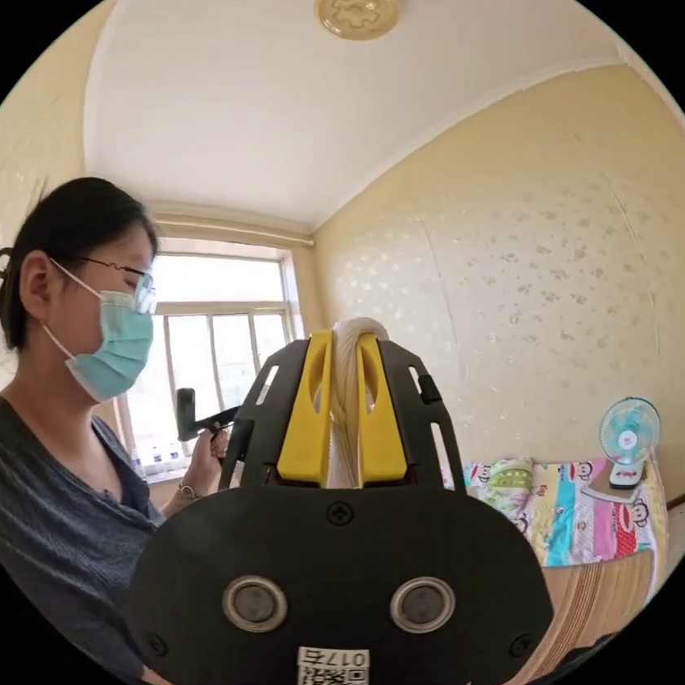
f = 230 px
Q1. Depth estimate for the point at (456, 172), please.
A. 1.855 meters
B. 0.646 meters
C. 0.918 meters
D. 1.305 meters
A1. D.

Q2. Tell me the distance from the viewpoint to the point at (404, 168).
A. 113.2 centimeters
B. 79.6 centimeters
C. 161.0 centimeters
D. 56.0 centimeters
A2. C.

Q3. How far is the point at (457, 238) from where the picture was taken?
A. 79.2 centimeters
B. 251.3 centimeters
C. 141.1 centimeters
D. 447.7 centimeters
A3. C.

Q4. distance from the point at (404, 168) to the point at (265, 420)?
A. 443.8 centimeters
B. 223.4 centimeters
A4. B.

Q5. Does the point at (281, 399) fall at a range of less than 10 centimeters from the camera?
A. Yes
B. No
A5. A.

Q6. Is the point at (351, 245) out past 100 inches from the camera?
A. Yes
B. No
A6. B.

